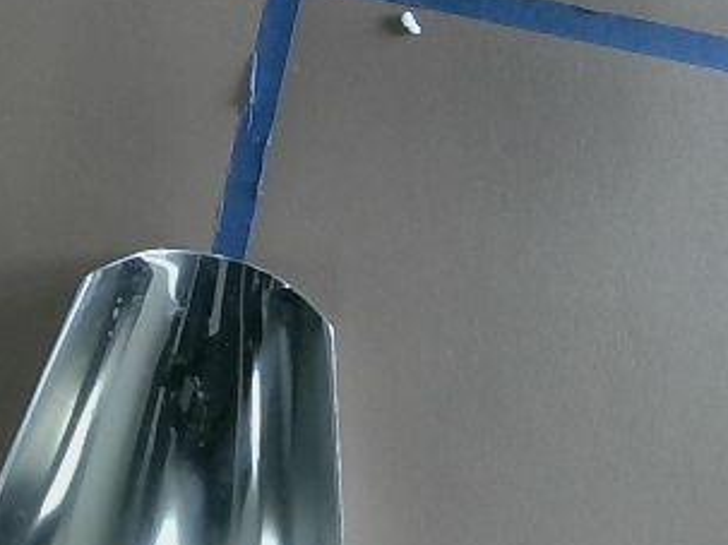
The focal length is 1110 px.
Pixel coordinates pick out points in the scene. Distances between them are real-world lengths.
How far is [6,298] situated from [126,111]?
65 millimetres

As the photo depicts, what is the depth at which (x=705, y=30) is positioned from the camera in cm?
34.1

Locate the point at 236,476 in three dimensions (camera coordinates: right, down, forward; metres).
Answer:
(-0.035, 0.055, 0.305)

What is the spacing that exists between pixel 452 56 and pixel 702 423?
130 mm

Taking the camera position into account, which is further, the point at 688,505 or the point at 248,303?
the point at 688,505

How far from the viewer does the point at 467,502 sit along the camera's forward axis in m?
0.334

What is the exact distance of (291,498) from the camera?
1.010 feet

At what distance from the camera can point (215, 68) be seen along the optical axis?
0.322 metres

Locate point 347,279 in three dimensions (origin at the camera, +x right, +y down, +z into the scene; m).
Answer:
(-0.005, 0.002, 0.328)

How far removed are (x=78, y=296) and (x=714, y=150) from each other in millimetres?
191

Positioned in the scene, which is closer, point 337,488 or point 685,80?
point 337,488

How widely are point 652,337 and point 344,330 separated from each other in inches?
3.55

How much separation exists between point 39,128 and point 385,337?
118 millimetres

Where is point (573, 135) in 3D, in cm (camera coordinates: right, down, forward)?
(6.1, -4.1, 33.6)

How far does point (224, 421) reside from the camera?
30.6 cm

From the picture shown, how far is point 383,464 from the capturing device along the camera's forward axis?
13.01 inches

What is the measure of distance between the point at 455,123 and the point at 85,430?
0.138m

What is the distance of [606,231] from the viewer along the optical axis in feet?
1.109

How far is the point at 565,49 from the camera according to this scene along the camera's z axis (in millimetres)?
336

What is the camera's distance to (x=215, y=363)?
1.012 ft
